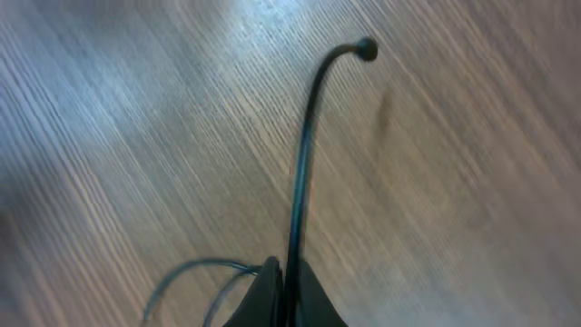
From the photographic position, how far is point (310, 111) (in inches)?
7.44

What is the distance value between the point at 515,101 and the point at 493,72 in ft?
0.07

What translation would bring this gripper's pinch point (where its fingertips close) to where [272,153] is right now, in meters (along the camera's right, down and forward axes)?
(-0.010, -0.041, 0.101)

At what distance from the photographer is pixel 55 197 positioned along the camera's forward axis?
236 millimetres

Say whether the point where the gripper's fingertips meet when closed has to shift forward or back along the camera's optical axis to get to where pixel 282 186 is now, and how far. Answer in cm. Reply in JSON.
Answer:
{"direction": "forward", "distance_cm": 10.2}

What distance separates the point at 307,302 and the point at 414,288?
0.15 metres

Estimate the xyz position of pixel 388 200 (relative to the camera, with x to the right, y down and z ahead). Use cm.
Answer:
(6.3, 2.3, 18.3)

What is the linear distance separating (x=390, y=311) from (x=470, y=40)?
0.17 meters

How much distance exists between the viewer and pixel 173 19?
0.20m

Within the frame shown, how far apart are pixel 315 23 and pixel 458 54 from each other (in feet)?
0.28

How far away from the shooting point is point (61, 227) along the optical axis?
23.8 centimetres

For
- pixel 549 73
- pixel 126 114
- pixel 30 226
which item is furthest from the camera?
pixel 30 226

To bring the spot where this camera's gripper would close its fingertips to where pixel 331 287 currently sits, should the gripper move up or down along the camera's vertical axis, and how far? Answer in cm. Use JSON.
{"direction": "down", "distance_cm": 4.8}

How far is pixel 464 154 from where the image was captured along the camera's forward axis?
0.17 meters

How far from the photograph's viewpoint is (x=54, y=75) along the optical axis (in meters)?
0.23

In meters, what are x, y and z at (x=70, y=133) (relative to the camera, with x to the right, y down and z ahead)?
(-0.170, -0.023, 0.228)

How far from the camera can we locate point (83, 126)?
0.23 meters

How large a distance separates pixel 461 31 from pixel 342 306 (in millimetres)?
184

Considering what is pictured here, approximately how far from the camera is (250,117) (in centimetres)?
19.7

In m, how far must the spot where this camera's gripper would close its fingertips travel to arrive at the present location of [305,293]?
0.03

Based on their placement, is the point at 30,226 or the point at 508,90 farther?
the point at 30,226

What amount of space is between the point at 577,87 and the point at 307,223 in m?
0.17

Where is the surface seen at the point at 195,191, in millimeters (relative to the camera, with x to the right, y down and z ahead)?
(-66, 20, 210)

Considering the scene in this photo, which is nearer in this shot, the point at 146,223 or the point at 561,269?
the point at 561,269

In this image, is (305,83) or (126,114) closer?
(305,83)

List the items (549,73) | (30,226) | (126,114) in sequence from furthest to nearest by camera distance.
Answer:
1. (30,226)
2. (126,114)
3. (549,73)

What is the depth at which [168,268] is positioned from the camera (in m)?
0.22
